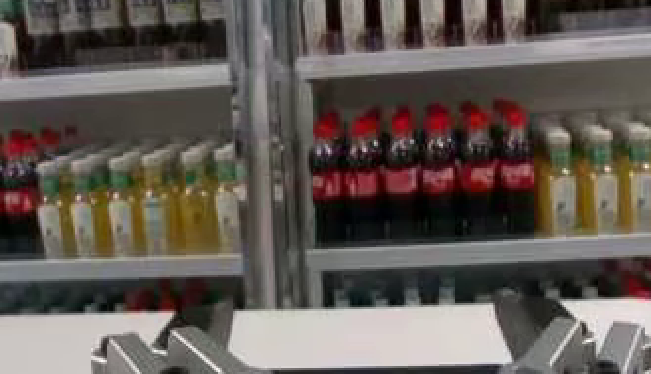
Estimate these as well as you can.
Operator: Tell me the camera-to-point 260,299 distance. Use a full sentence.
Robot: In this image, the depth of point 260,299 is roughly 1.14 m.
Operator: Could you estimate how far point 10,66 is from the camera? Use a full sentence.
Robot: From the viewpoint of this photo, point 10,66 is 1.32 m away.
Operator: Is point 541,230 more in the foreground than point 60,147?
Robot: Yes
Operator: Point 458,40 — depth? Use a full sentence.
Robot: From where the picture was taken, point 458,40 is about 1.20 m away.
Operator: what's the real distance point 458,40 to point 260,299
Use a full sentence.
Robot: The vector from point 458,40 to point 260,299 has a length of 0.59 m.
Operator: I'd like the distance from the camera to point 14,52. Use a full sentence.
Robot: From the lens, point 14,52 is about 1.31 m away.
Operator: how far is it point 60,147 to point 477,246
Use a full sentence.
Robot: The segment joining point 60,147 and point 477,246 has a length of 0.92 m.
